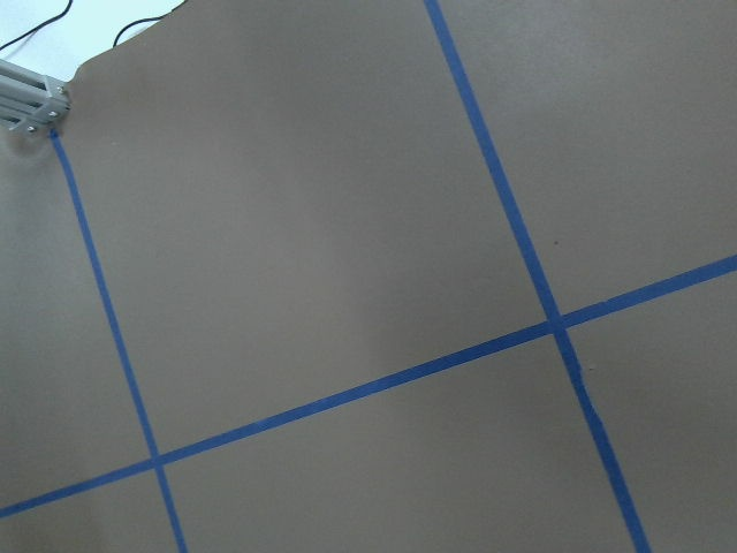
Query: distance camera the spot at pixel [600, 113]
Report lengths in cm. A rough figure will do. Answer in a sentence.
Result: The distance between the lens and the spot at pixel [600, 113] is 39 centimeters.
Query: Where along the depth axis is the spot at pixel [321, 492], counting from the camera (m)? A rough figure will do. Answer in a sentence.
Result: Seen from the camera, the spot at pixel [321, 492] lies at a depth of 0.46 meters.
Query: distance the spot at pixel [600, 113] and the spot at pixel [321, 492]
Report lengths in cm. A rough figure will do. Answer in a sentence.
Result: Measured in 3D, the distance from the spot at pixel [600, 113] to the spot at pixel [321, 492] is 38 centimeters.
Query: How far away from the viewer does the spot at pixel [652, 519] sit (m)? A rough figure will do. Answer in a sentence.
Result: From where the picture was taken, the spot at pixel [652, 519] is about 0.38 meters away.
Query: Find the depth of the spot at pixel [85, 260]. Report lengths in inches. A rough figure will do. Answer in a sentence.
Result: The camera sees the spot at pixel [85, 260] at a depth of 22 inches.
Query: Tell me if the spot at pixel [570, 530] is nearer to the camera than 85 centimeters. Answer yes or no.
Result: Yes
